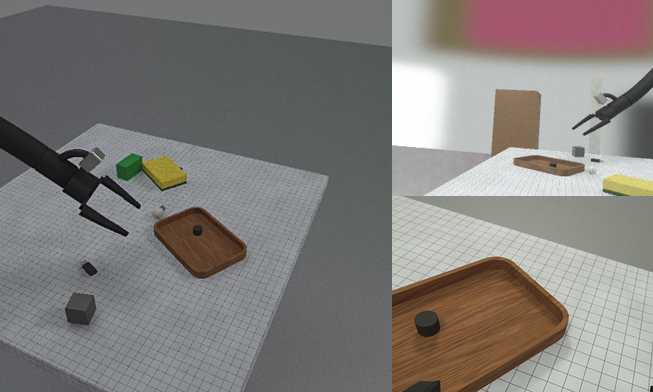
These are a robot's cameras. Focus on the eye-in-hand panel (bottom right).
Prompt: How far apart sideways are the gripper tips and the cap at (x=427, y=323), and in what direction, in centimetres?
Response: 10.4 centimetres to the left

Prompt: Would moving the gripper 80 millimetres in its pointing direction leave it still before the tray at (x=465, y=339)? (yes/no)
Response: yes

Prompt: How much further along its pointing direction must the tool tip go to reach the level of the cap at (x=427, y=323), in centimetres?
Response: approximately 12.6 centimetres

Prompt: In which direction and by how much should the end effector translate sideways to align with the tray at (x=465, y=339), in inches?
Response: 2.9 inches to the left

